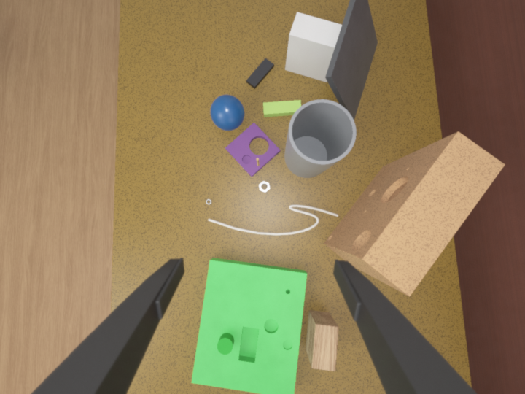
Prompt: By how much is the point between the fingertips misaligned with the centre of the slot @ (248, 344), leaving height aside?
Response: around 20 cm

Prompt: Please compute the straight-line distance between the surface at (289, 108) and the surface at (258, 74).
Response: around 10 cm

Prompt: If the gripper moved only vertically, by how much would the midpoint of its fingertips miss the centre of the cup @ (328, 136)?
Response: around 17 cm

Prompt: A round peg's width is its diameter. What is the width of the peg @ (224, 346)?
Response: around 3 cm

